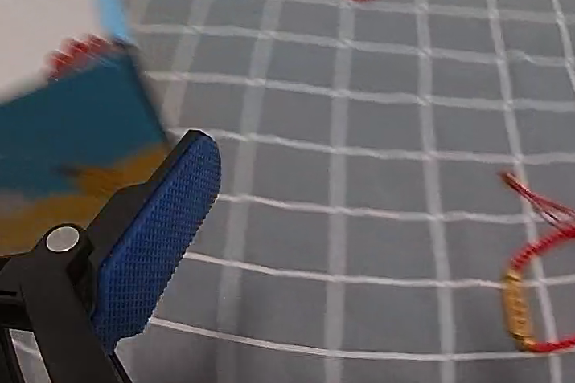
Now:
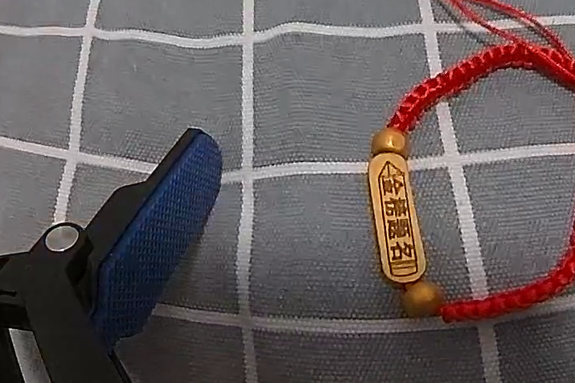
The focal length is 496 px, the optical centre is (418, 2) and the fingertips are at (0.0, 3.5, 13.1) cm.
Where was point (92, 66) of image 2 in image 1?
[342, 230]
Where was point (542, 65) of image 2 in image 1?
out of view
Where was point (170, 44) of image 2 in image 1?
[391, 219]
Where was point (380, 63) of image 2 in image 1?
[505, 235]
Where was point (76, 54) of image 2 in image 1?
[328, 223]
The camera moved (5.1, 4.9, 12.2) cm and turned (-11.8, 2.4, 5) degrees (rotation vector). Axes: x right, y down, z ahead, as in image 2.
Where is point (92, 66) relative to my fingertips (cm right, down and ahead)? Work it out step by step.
In image 1: (342, 230)
Lens distortion: too large to triangulate
Depth ≈ 11.1 cm
Right of the camera ≈ -8.7 cm
Down from the camera ≈ 1.7 cm
Offset = (right, down, depth) − fingertips = (-8.7, 1.7, 11.1) − (0.0, 3.5, 13.1) = (-8.7, -1.8, -2.0) cm
Would the fingertips close on that exact spot? no
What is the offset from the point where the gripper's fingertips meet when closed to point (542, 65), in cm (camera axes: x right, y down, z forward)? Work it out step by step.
In image 1: out of view, so can't triangulate
Depth ≈ 12.1 cm
Right of the camera = (x − centre x) × depth / focal length = (542 − 418) × 12.1 / 496 = 3.0 cm
Down from the camera = (y − centre y) × depth / focal length = (65 − 2) × 12.1 / 496 = 1.5 cm
Offset = (right, down, depth) − fingertips = (3.0, 1.5, 12.1) − (0.0, 3.5, 13.1) = (3.0, -2.0, -1.0) cm
Would the fingertips close on that exact spot? no
